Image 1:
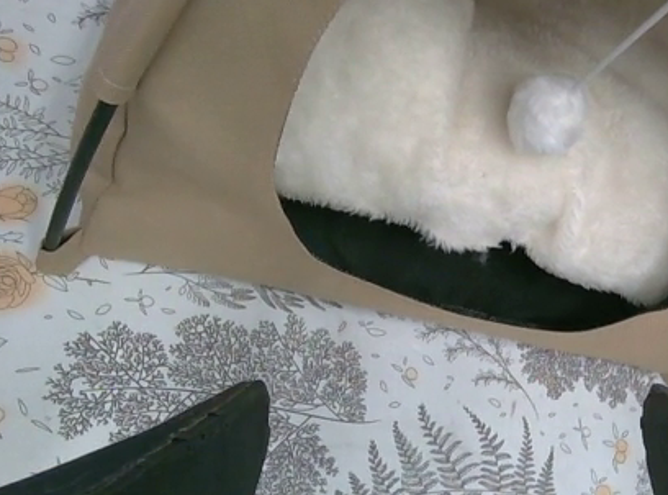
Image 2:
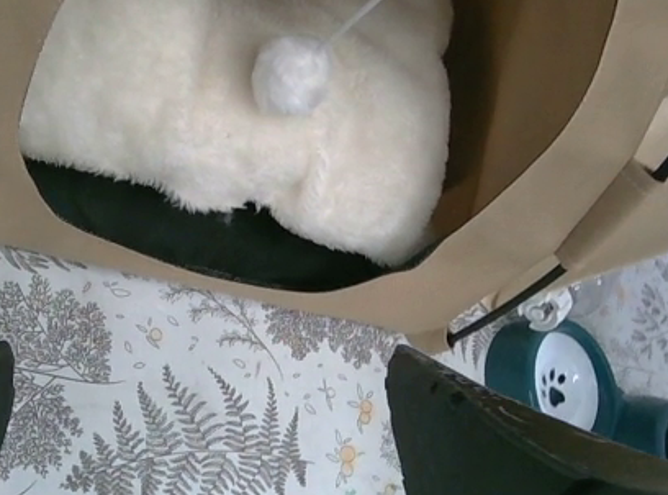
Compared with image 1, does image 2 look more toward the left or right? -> Right.
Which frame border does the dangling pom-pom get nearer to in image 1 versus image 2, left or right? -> Right.
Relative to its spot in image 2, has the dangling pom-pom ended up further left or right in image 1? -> Right.
